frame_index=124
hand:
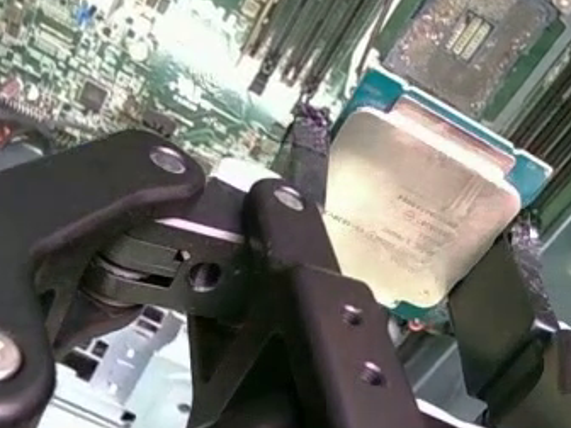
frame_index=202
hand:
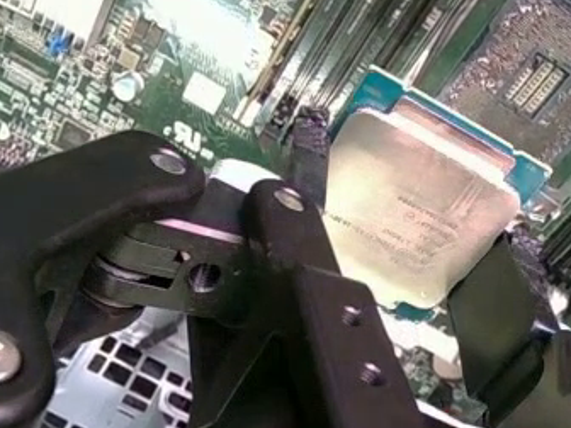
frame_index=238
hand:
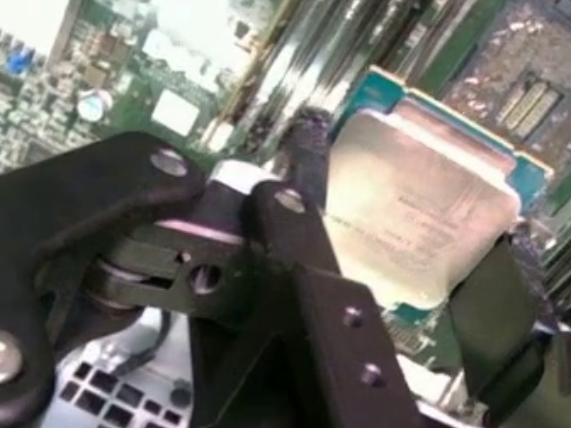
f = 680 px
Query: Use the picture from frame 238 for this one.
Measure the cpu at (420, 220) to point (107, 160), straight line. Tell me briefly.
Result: distance from the cpu at (420, 220) to point (107, 160) is roughly 2.8 inches
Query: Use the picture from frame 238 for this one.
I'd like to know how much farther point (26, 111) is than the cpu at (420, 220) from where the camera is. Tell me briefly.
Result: Behind the cpu at (420, 220), at a greater camera distance, sits point (26, 111), by 4.1 inches.
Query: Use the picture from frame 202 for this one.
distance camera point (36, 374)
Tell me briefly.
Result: Point (36, 374) is at a depth of 2.5 inches.
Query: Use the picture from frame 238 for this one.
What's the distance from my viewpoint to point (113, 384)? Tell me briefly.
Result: The estimated depth of point (113, 384) from the camera is 12.2 inches.
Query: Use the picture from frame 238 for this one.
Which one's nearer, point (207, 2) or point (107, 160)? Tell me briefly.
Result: In the depth comparison of point (207, 2) and point (107, 160), the closer one is point (107, 160).
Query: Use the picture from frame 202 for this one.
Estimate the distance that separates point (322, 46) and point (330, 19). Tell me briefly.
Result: As the crow flies, point (322, 46) to point (330, 19) is 0.4 inches.
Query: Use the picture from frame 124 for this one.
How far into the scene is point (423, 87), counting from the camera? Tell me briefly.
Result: The range from the camera to point (423, 87) is 11.8 inches.
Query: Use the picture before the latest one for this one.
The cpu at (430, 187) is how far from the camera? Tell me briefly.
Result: The distance from the camera to the cpu at (430, 187) is 5.5 inches.
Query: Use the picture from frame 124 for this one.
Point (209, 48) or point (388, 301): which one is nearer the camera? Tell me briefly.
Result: Of point (209, 48) and point (388, 301), the lower depth value goes to point (388, 301).
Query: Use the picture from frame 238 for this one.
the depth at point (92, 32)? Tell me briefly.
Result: Point (92, 32) has a depth from the camera of 9.0 inches.
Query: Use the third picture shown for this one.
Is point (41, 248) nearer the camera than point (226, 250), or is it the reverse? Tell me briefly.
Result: Of point (41, 248) and point (226, 250), the shallower in depth is point (41, 248).
